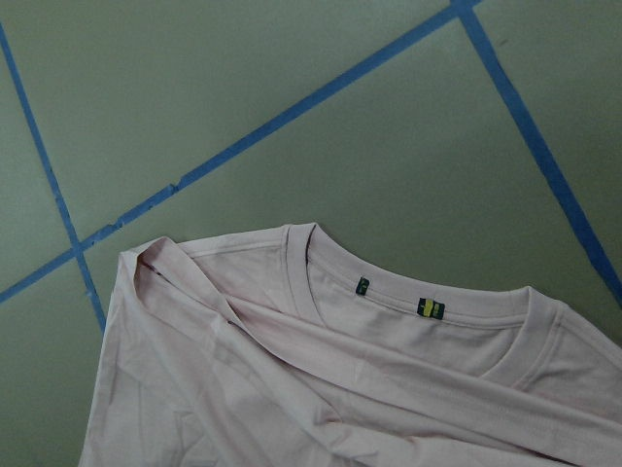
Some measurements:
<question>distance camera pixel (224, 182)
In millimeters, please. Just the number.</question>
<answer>374</answer>
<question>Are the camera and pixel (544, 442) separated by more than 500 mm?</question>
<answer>Nope.</answer>
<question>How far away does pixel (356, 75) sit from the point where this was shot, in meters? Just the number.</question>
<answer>0.334</answer>
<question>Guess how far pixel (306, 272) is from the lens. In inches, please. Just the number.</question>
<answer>13.7</answer>
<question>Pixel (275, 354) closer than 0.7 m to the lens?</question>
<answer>Yep.</answer>
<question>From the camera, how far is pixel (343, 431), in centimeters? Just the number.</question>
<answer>33.5</answer>
